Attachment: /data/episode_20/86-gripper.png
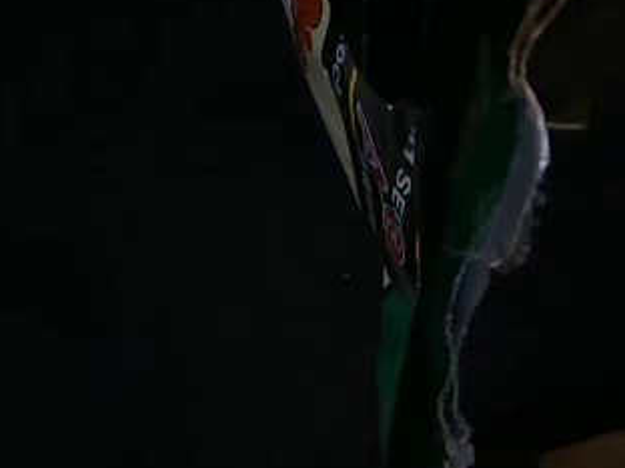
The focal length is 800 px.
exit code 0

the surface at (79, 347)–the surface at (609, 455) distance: 17.4 in
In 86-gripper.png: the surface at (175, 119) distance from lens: 25.4 in
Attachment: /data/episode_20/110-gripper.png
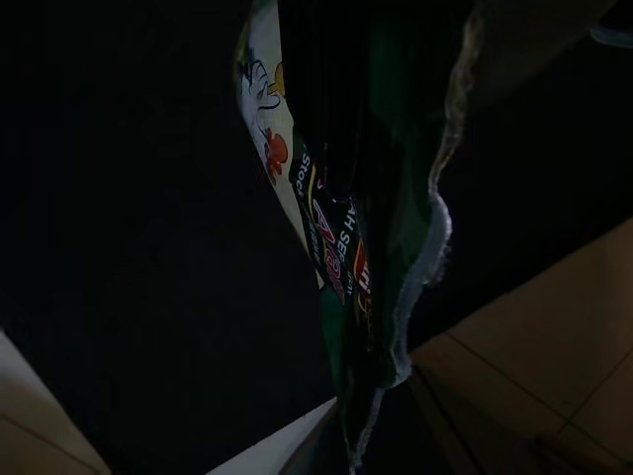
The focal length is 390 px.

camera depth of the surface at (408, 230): 2.7 in
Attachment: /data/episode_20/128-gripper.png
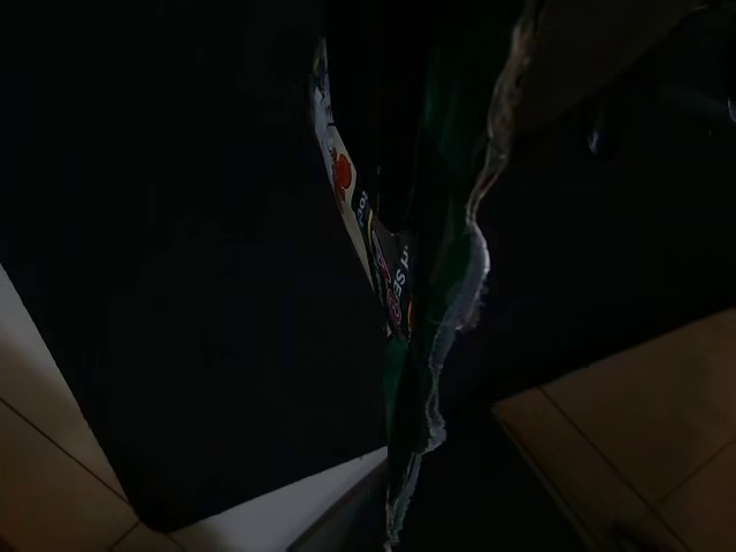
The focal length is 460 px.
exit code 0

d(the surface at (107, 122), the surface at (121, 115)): 0.8 in
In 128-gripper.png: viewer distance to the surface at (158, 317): 26.3 in
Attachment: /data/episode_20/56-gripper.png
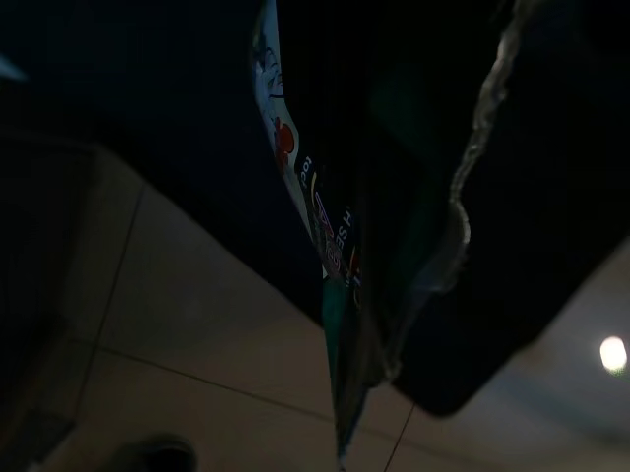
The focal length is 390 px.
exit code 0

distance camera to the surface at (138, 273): 28.3 in
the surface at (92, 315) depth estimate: 28.1 in
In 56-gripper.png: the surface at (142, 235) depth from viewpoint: 27.8 in
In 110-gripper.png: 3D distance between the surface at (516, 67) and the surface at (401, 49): 1.7 in
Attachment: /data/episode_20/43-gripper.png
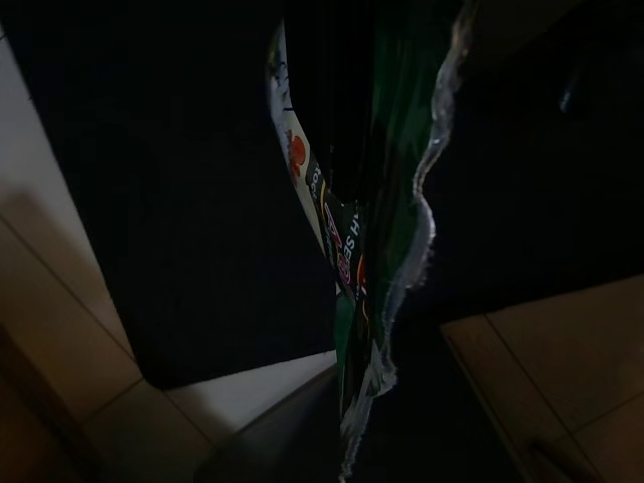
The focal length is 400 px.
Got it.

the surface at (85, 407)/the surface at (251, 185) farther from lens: The surface at (85, 407)
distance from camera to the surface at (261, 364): 30.3 in
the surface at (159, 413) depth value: 32.2 in
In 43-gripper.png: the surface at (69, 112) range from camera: 26.7 in
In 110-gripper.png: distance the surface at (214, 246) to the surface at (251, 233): 2.8 in
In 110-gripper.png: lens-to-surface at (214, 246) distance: 26.7 in
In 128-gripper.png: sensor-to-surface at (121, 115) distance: 24.2 in
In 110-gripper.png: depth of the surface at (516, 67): 3.3 in
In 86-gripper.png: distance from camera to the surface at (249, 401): 26.0 in
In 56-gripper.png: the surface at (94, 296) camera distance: 27.8 in
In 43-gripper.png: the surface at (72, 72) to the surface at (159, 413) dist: 25.9 in
